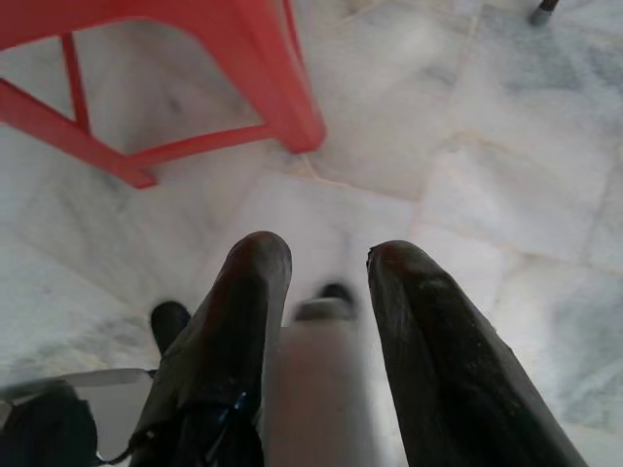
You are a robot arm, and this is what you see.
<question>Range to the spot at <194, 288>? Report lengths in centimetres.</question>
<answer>68.2 centimetres.</answer>
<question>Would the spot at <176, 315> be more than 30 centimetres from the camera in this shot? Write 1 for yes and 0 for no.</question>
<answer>1</answer>
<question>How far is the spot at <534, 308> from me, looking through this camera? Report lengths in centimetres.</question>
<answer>66.3 centimetres.</answer>
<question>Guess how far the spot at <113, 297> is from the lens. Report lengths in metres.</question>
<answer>0.688 metres.</answer>
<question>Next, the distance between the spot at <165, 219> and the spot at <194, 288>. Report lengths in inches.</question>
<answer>5.1 inches.</answer>
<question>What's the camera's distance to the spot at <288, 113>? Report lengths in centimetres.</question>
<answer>50.3 centimetres.</answer>
